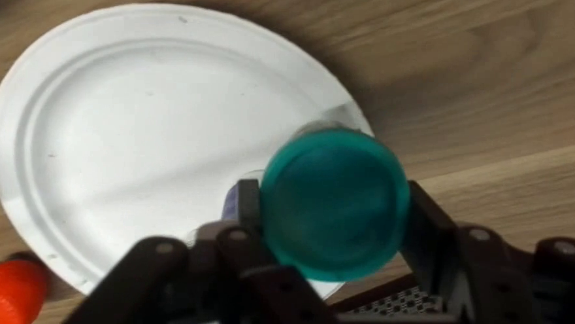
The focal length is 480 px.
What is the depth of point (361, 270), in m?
0.160
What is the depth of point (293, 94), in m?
0.235
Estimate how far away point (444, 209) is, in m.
0.272
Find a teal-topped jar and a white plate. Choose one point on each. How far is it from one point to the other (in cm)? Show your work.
Teal-topped jar: at (338, 197), depth ≈ 16.0 cm
White plate: at (134, 122), depth ≈ 26.6 cm
Gap across the image ≈ 9.6 cm
Depth gap = 26.6 − 16.0 = 10.6 cm
Distance = √(gap across the image² + depth gap²) = √(9.6² + 10.6²) = 14.3 cm
